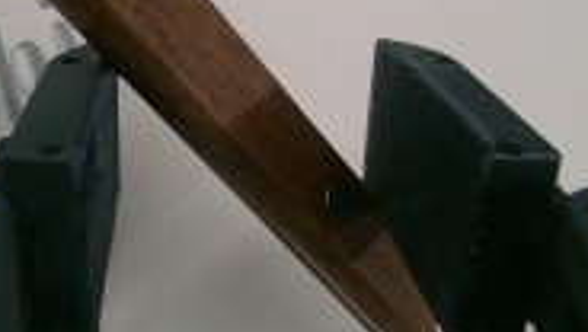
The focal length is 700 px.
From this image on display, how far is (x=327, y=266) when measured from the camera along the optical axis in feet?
0.32

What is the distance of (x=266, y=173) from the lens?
0.09 metres

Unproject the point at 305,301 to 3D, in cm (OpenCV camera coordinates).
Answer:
(0.1, 2.6, 13.8)

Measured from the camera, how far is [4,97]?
118mm

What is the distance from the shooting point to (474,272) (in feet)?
0.27

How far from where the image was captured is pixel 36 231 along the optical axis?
0.07m

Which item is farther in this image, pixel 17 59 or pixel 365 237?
pixel 17 59

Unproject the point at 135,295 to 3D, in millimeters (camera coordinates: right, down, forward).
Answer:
(-28, 23, 121)

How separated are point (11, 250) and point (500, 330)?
0.179ft

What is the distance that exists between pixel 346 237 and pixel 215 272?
40 mm

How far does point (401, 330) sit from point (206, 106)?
4.4 cm

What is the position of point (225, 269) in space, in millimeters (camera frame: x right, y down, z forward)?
(-13, 19, 132)

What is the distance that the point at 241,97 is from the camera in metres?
0.09

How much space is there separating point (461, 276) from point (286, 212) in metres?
0.02

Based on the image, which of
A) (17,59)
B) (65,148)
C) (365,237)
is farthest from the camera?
(17,59)

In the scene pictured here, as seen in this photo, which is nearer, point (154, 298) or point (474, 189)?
point (474, 189)

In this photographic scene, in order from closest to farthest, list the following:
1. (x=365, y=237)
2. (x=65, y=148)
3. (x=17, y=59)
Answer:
(x=65, y=148), (x=365, y=237), (x=17, y=59)

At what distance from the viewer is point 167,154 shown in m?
0.13

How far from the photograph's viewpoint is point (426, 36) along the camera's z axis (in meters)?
0.18

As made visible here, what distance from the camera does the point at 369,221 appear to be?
10.2cm

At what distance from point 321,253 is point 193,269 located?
38mm
